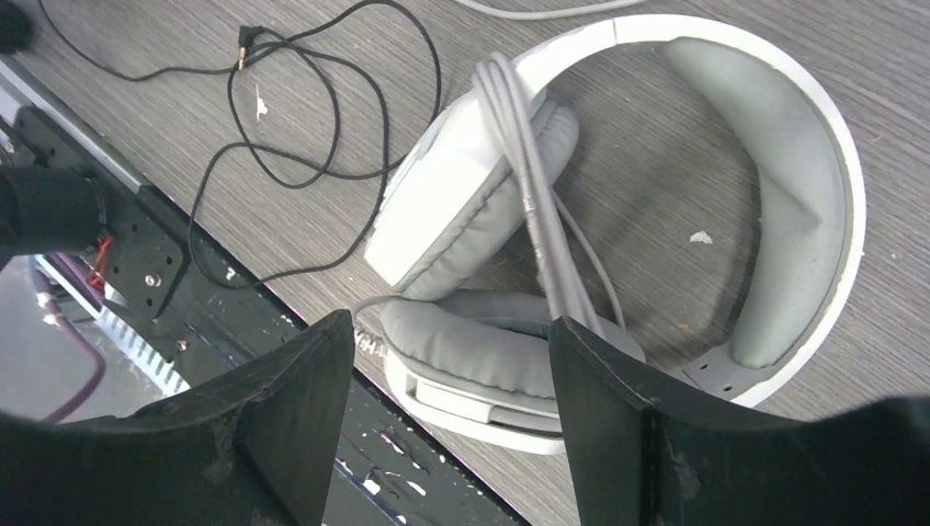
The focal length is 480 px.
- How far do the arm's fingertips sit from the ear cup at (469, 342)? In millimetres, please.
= 30
